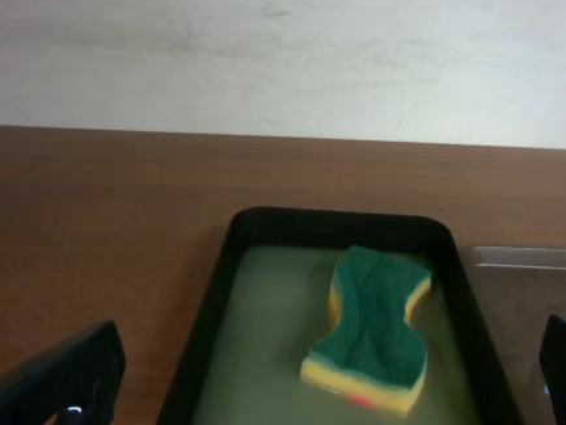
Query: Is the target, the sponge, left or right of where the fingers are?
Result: Should be right.
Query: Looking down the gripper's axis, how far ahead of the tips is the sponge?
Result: 11.4cm along the approach axis.
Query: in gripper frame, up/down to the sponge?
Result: About 13.4cm down.
